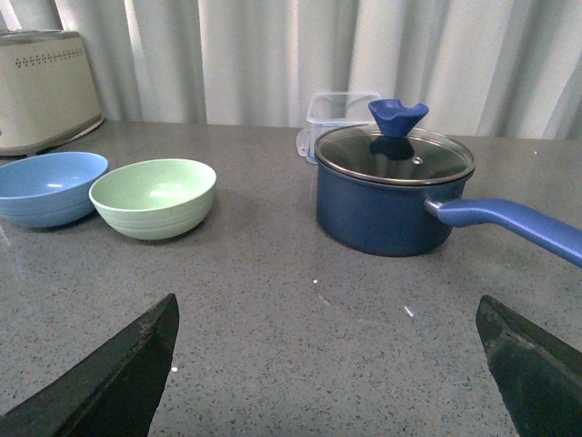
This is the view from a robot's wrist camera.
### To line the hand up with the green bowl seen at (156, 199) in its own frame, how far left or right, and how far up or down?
18.3 cm to the left / 13.8 cm down

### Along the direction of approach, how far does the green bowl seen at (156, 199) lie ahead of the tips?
34.2 cm

